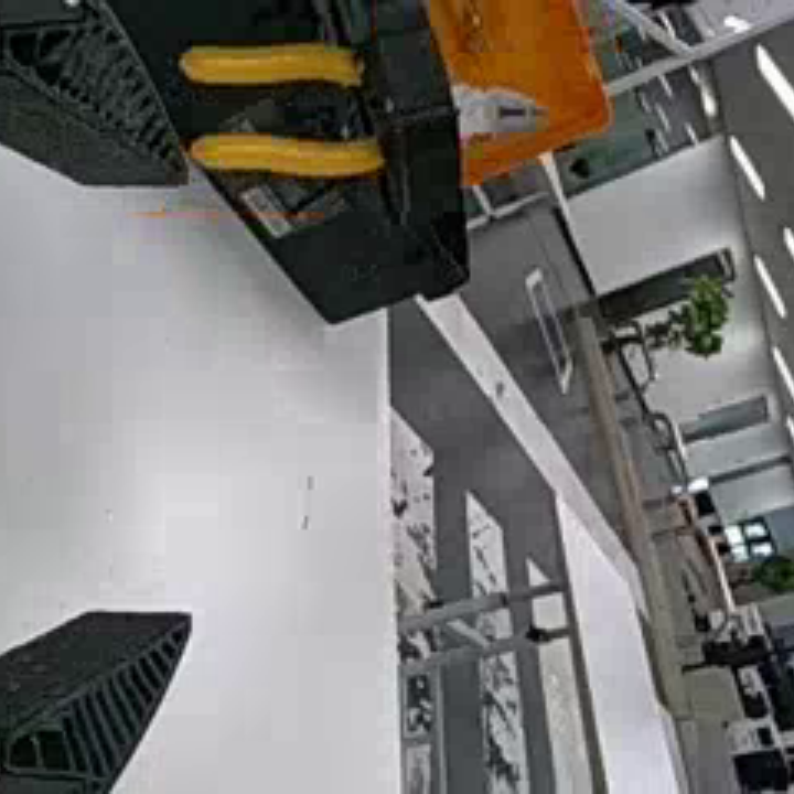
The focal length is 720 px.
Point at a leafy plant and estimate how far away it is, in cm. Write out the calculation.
Position in the image: (689, 329)
Edges: (672, 350), (726, 292)
Apparent size = √((726 - 672)² + (350 - 292)²) = 79 px
Real size ≈ 98.4 cm
Distance from the camera = focal length · real size / apparent size = 720 · 98.4 / 79 = 896.8 cm
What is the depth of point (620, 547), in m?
6.402
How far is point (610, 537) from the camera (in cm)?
619.8
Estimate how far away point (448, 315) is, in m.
3.829
